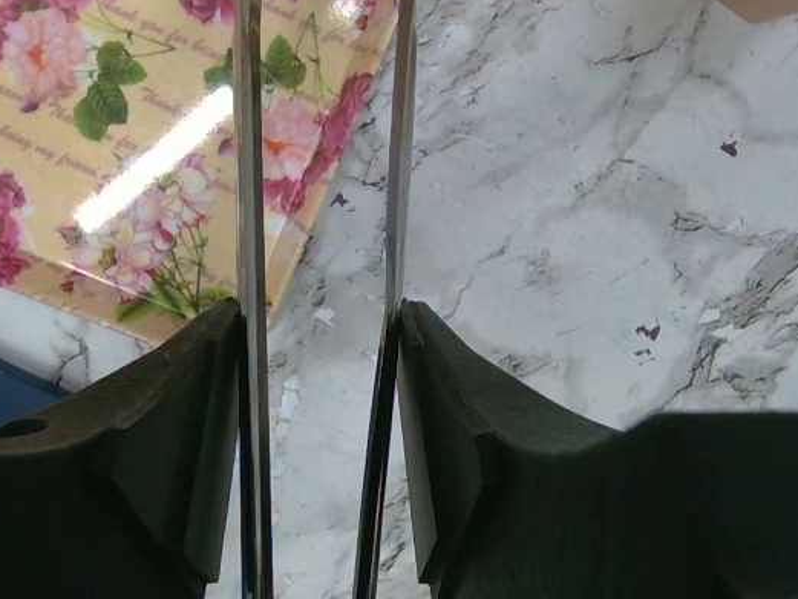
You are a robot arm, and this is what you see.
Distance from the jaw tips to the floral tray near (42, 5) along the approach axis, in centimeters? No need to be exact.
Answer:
12cm forward.
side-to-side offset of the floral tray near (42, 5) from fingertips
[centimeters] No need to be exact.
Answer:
Estimate: 10cm to the left.
